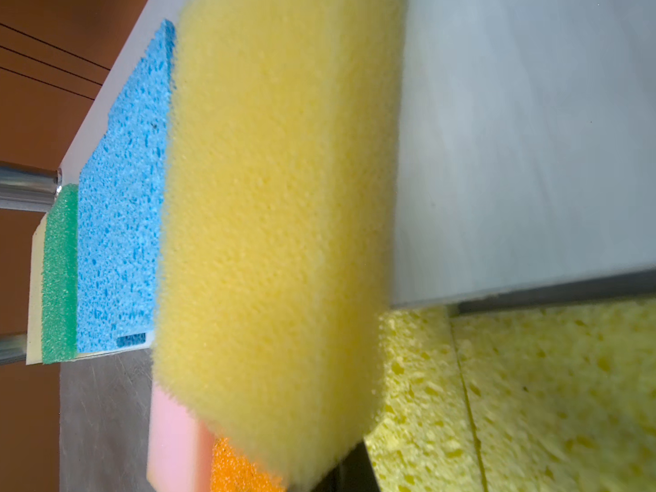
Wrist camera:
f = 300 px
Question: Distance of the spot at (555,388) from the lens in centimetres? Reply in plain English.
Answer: It's roughly 9 centimeters from the lens.

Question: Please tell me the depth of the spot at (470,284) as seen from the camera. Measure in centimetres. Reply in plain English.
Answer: Around 6 centimeters.

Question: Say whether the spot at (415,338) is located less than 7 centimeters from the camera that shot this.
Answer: Nope

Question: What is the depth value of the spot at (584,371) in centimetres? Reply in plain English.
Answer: It's roughly 9 centimeters from the lens.

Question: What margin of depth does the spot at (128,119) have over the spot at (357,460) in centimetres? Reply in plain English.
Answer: The spot at (128,119) is farther by 8 centimeters.

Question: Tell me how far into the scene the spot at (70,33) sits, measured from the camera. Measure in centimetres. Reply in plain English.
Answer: Around 37 centimeters.

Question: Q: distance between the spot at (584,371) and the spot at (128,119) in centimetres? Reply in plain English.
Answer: Roughly 21 centimeters.

